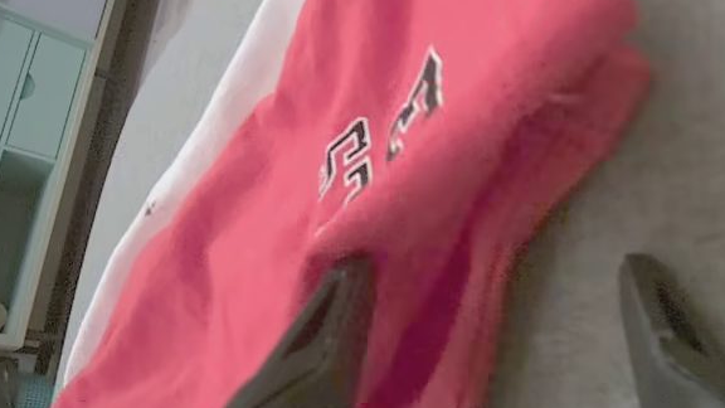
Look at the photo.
### Which lies at a shorter distance from the camera: the red cloth located at <337, 135> or point <679, 131>?
a. point <679, 131> b. the red cloth located at <337, 135>
a

### how far away is point <379, 393> from the camera in this shot
a. 3.5 cm b. 12.7 cm c. 6.6 cm d. 1.8 cm
b

### Looking at this photo, what's the depth of point <97, 8>?
a. 232.4 cm b. 119.8 cm
a

